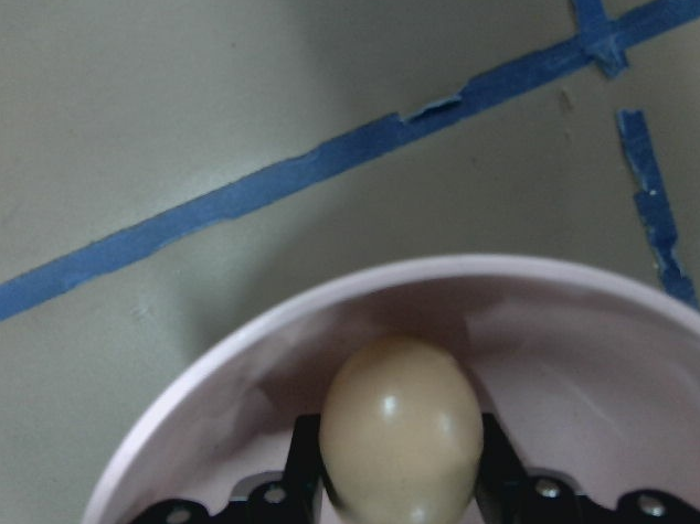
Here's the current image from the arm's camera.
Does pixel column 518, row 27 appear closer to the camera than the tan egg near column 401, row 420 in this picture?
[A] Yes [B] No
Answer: [B] No
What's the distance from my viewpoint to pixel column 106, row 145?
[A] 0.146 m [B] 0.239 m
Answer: [A] 0.146 m
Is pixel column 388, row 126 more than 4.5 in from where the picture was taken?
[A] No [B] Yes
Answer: [B] Yes
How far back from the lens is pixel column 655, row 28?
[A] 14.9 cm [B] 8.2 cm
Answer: [A] 14.9 cm
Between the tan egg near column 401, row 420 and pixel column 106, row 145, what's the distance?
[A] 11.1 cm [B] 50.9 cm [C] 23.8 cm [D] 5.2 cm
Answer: [A] 11.1 cm
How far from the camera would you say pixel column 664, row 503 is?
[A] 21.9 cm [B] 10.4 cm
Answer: [B] 10.4 cm
